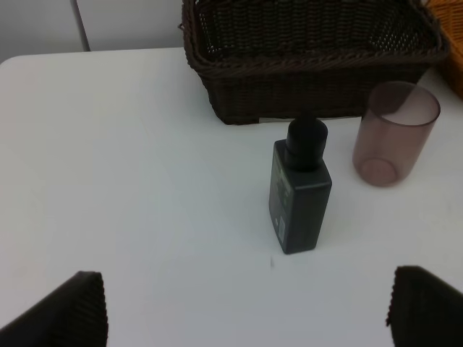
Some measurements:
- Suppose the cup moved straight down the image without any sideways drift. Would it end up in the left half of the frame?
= no
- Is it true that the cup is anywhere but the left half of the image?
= yes
